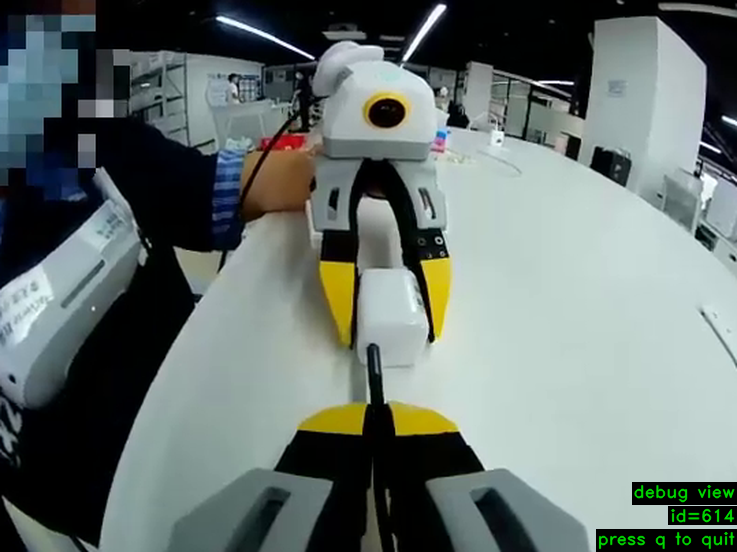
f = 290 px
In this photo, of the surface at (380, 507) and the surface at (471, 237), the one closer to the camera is the surface at (380, 507).
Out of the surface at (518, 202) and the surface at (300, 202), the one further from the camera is the surface at (518, 202).
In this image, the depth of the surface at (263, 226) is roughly 0.301 m.
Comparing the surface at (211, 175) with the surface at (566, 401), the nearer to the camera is the surface at (566, 401).
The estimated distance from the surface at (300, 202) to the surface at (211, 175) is 0.117 m.
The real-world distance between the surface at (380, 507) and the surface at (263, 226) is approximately 0.286 m.
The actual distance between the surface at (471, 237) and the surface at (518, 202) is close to 0.196 m.
